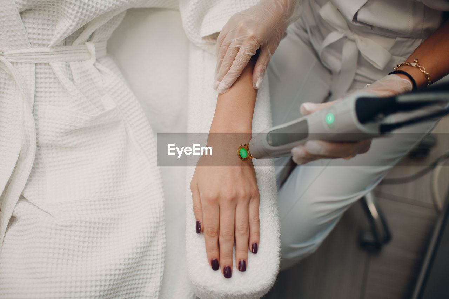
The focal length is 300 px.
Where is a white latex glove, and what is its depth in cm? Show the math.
Position in the image: (345, 147)
Edges: (296, 163), (403, 78)
Size in pixels = sqrt((403 - 296)^2 + (163 - 78)^2) = 137 px
Actual size: about 15.2 cm
Distance from the camera = focal length * actual size / size in pixels = 300 * 15.2 / 137 = 33.3 cm
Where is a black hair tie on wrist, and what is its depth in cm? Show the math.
Position in the image: (409, 77)
Edges: (393, 70), (417, 87)
Size in pixels = sqrt((417 - 393)^2 + (87 - 70)^2) = 29 px
Actual size: about 4.0 cm
Distance from the camera = focal length * actual size / size in pixels = 300 * 4.0 / 29 = 41.4 cm
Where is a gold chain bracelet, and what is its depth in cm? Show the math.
Position in the image: (417, 66)
Edges: (402, 62), (431, 81)
Size in pixels = sqrt((431 - 402)^2 + (81 - 62)^2) = 35 px
Actual size: about 5.0 cm
Distance from the camera = focal length * actual size / size in pixels = 300 * 5.0 / 35 = 42.9 cm
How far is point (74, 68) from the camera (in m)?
0.439
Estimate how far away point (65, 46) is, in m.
0.436
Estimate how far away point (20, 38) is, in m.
0.401
